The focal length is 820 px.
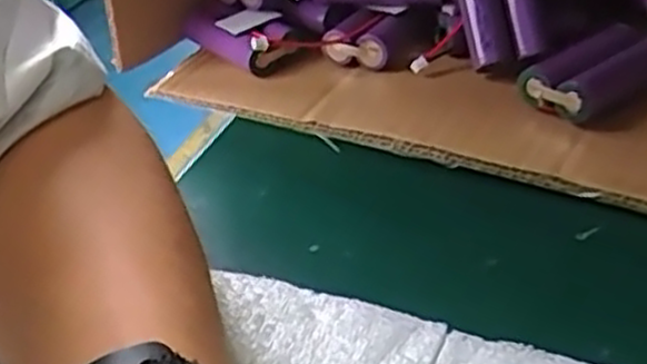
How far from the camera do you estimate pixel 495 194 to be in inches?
13.50

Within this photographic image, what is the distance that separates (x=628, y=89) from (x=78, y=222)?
0.249 meters

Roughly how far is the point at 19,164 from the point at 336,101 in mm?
178

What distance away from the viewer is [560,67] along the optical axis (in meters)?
0.371

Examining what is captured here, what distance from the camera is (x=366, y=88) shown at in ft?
1.304

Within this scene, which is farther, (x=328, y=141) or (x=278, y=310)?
(x=328, y=141)

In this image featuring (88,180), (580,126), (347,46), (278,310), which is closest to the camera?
(88,180)

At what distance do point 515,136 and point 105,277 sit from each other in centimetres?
20.5

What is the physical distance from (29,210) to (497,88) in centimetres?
23.3

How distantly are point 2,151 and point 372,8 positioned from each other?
226 millimetres

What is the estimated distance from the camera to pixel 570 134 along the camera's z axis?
0.356 m

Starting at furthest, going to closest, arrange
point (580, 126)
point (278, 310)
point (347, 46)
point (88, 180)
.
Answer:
point (347, 46)
point (580, 126)
point (278, 310)
point (88, 180)

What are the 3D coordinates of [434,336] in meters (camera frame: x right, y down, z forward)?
(0.035, 0.049, 0.264)

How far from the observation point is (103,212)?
0.771 feet

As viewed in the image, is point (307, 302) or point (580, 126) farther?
point (580, 126)

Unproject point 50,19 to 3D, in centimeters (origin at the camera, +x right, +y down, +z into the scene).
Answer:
(-9.9, -5.9, 29.1)

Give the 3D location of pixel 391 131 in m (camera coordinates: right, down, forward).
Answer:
(0.029, -0.022, 0.363)

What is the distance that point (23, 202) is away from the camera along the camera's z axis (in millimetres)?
246

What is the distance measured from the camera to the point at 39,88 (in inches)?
10.17

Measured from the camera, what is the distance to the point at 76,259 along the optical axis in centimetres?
21.8

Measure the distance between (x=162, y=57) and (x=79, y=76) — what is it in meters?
0.201

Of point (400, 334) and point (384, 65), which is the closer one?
point (400, 334)

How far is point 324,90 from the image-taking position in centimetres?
41.8
